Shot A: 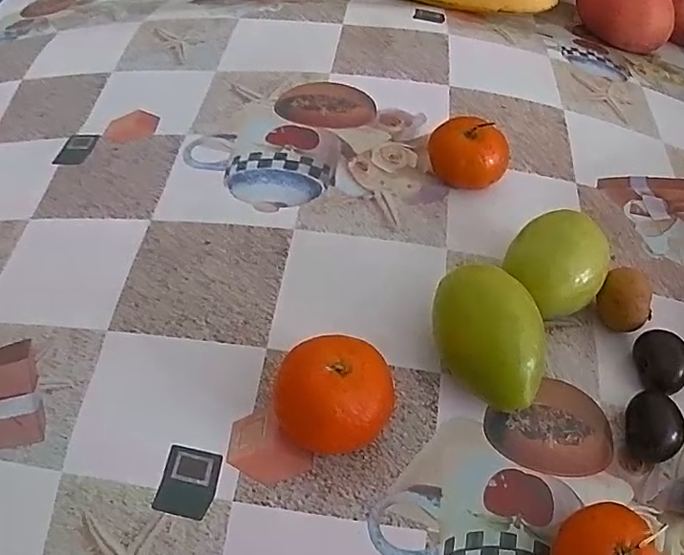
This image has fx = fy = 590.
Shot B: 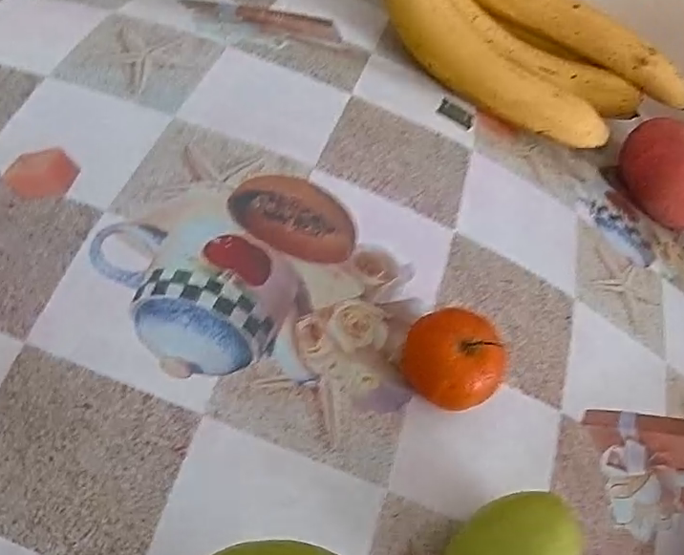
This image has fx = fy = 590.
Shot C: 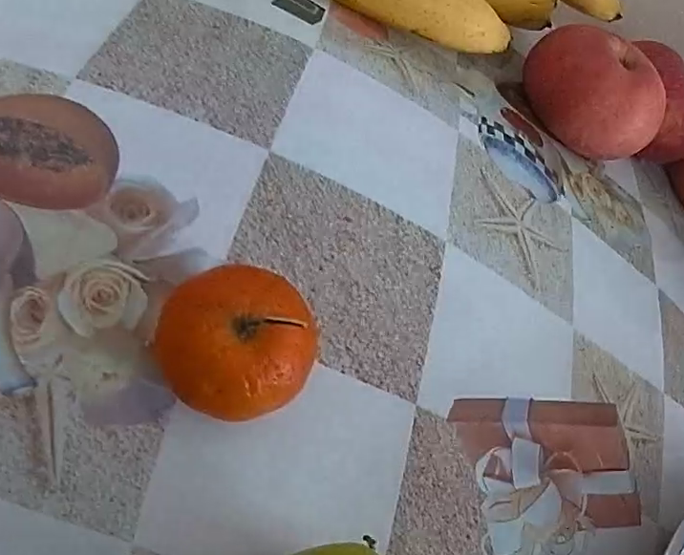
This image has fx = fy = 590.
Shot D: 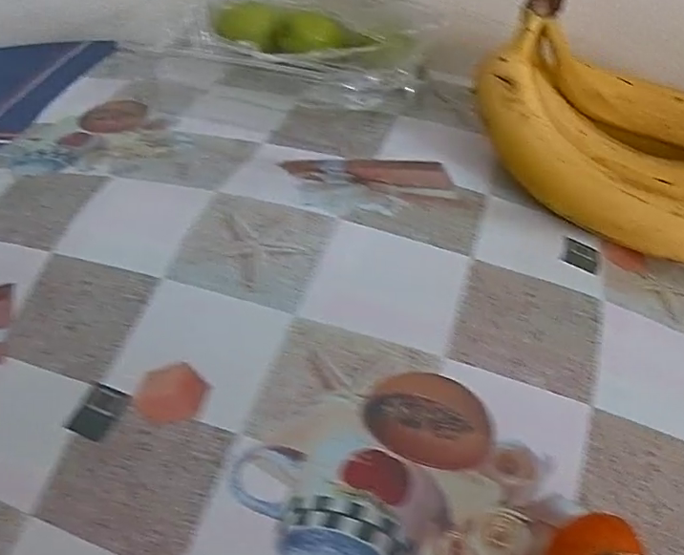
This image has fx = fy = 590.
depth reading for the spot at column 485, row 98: 30.8 cm
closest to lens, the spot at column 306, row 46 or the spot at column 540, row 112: The spot at column 540, row 112
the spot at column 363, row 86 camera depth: 30.4 cm
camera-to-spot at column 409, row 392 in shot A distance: 20.9 cm
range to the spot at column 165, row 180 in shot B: 22.6 cm
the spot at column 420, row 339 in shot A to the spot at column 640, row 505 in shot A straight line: 10.5 cm
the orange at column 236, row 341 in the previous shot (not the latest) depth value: 12.0 cm
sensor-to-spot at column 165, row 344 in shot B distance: 18.8 cm
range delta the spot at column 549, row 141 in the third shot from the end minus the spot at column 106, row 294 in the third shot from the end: 15.1 cm
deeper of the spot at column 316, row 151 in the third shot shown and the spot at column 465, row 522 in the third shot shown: The spot at column 316, row 151 in the third shot shown
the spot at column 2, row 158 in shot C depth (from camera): 14.2 cm
